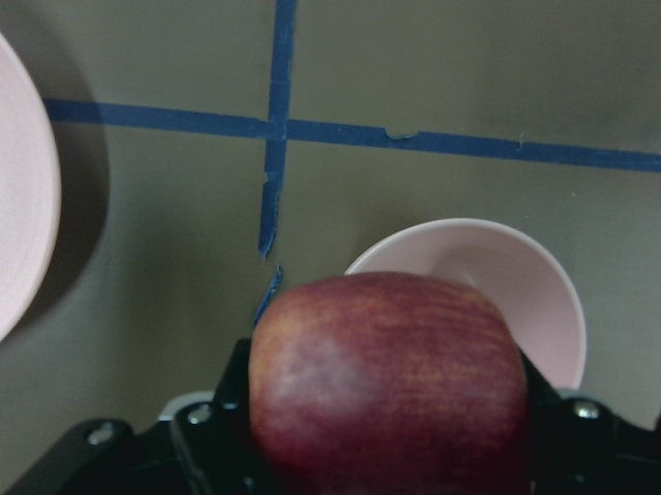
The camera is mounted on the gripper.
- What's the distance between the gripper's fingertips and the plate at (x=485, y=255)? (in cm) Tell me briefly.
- 9.8 centimeters.
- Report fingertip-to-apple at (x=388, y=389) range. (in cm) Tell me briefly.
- Estimated at 4.5 centimeters.
